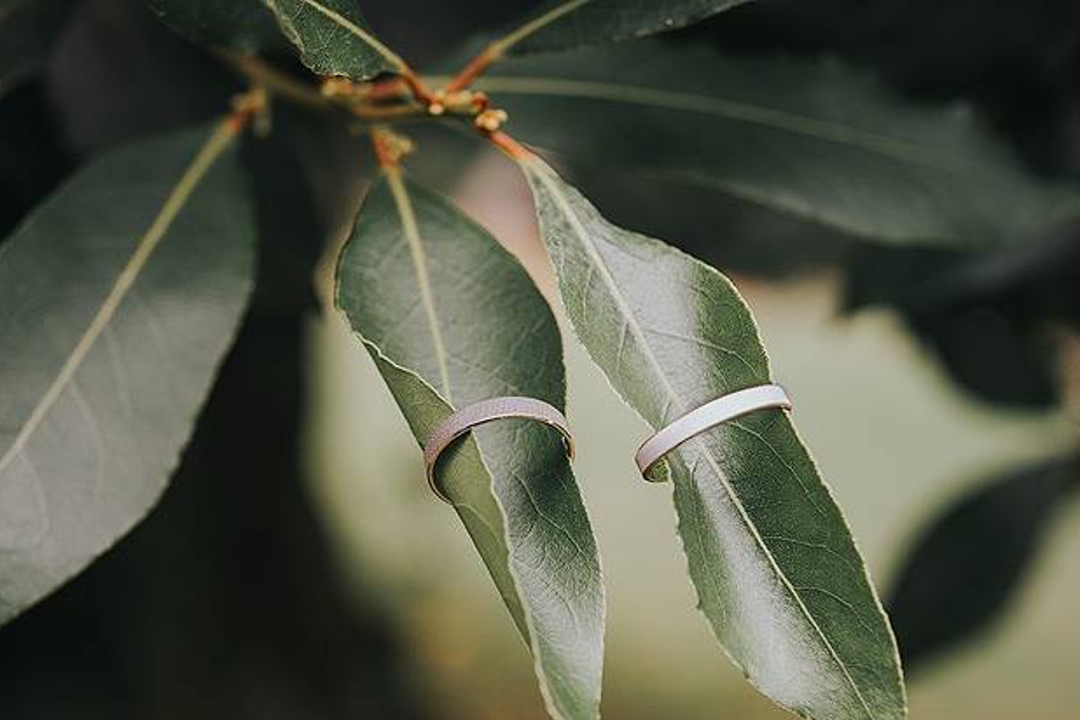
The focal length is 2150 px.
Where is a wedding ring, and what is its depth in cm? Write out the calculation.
Position in the image: (490, 416)
Edges: (423, 450), (556, 409)
Size in pixels = sqrt((556 - 423)^2 + (450 - 409)^2) = 139 px
Real size: about 1.8 cm
Depth = focal length * real size / size in pixels = 2150 * 1.8 / 139 = 27.8 cm
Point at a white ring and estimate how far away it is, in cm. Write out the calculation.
Position in the image: (708, 420)
Edges: (636, 455), (780, 387)
Size in pixels = sqrt((780 - 636)^2 + (455 - 387)^2) = 159 px
Real size: about 2.0 cm
Depth = focal length * real size / size in pixels = 2150 * 2.0 / 159 = 27.0 cm
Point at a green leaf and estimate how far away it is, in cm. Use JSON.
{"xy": [495, 469], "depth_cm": 27.9}
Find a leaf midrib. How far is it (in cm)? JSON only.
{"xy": [698, 444], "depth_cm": 28.1}
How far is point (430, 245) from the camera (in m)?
0.309
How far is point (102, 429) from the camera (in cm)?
32.1
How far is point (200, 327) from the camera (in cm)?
33.0
